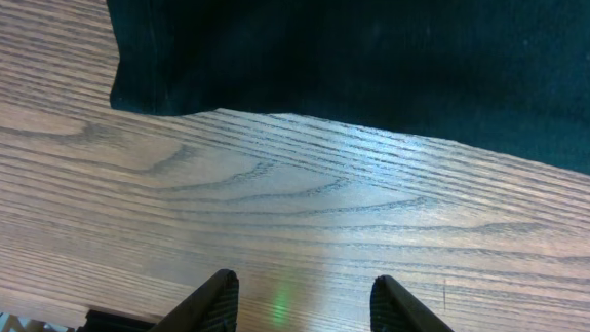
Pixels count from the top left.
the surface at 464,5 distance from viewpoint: 80 mm.
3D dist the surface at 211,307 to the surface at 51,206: 152 mm.
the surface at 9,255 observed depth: 229 mm.
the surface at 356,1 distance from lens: 84 mm.
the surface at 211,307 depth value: 72 mm.
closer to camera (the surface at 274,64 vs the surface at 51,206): The surface at 274,64.
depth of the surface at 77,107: 127 mm.
